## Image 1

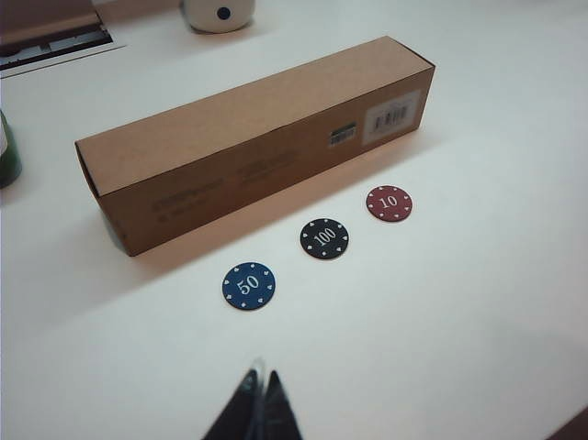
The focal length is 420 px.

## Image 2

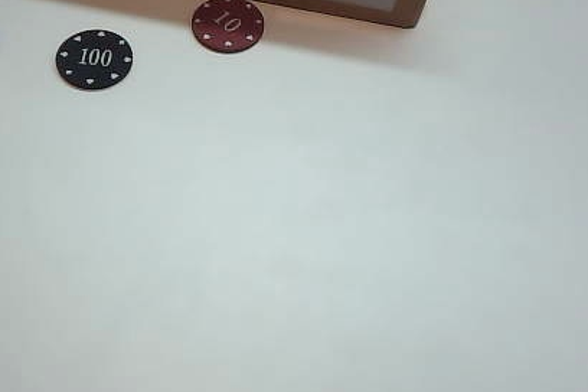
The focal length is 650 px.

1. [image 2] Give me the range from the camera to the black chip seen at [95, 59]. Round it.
13 in
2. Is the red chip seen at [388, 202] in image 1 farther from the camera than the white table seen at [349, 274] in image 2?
Yes
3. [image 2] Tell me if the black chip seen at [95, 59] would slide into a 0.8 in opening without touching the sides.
No
